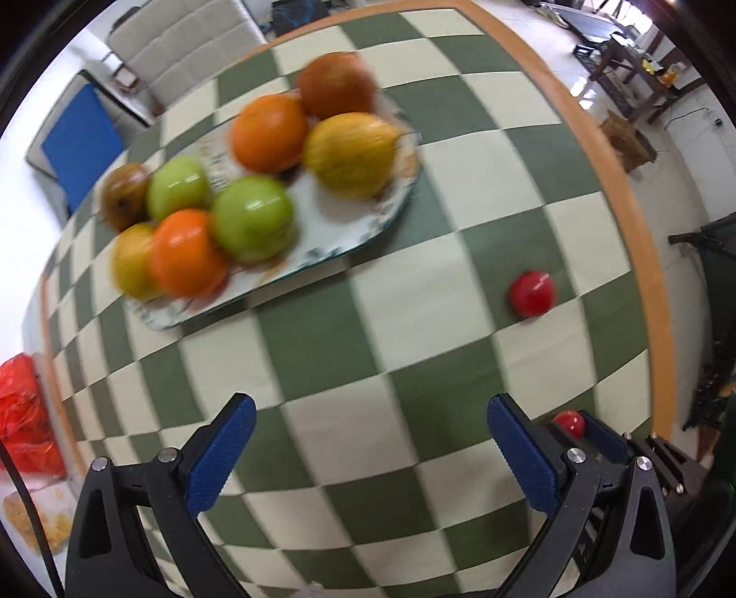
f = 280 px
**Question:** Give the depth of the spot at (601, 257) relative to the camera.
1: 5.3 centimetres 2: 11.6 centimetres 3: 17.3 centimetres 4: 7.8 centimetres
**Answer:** 3: 17.3 centimetres

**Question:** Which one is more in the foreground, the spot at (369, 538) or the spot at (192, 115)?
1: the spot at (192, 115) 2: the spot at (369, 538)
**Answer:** 2: the spot at (369, 538)

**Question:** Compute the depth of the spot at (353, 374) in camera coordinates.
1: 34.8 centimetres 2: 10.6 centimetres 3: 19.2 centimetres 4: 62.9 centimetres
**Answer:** 3: 19.2 centimetres

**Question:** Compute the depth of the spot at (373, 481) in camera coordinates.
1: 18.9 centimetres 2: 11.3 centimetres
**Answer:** 1: 18.9 centimetres

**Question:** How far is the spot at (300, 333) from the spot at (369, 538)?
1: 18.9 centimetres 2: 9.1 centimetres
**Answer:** 1: 18.9 centimetres

